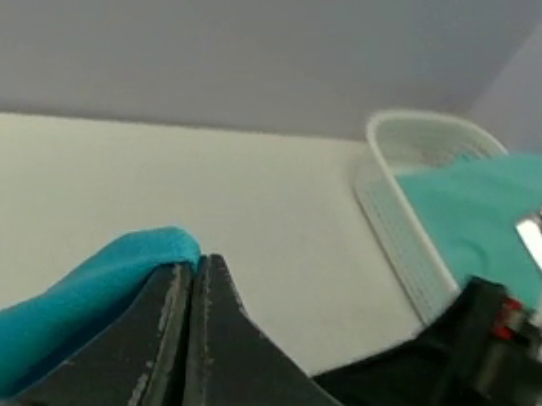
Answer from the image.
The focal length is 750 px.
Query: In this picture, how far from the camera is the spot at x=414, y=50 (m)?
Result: 0.935 m.
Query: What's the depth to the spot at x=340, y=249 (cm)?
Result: 86.3 cm.
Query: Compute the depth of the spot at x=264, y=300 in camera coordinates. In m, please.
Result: 0.766 m.
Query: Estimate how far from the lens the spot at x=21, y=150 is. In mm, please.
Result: 755 mm.
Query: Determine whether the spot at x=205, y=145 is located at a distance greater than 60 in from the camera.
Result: Nope.
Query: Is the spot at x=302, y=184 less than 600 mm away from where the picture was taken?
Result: Nope.
